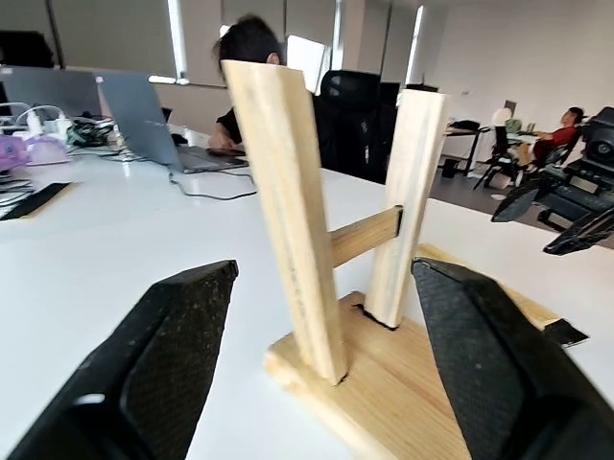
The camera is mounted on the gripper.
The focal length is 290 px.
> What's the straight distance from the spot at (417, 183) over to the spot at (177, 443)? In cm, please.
I'd say 23.8 cm.
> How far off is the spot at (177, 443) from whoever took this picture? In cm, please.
It's 6.1 cm away.
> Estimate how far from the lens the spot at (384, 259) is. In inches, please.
Somewhere near 10.8 in.
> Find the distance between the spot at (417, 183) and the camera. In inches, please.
9.7 in.
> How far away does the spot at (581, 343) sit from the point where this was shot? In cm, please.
The depth is 32.9 cm.
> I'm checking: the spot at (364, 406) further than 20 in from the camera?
Nope
